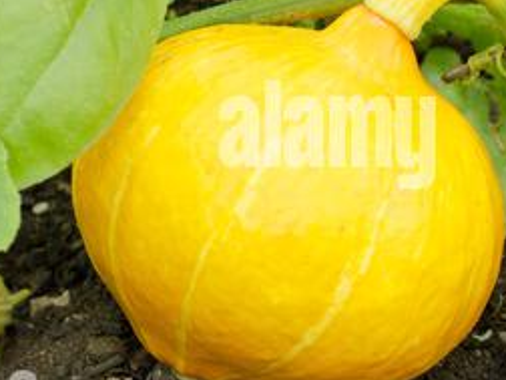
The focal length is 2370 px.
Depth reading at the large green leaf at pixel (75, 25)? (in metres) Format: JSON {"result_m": 0.85}
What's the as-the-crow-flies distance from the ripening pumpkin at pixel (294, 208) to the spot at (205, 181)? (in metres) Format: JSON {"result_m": 0.03}
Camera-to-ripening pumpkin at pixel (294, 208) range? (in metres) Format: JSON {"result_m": 0.83}
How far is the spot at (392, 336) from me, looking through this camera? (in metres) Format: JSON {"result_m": 0.85}
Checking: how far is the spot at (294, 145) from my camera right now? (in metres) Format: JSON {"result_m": 0.84}
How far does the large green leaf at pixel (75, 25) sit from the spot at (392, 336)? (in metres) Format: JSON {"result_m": 0.16}
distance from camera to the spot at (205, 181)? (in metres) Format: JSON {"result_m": 0.84}
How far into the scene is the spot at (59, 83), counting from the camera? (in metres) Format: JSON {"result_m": 0.84}
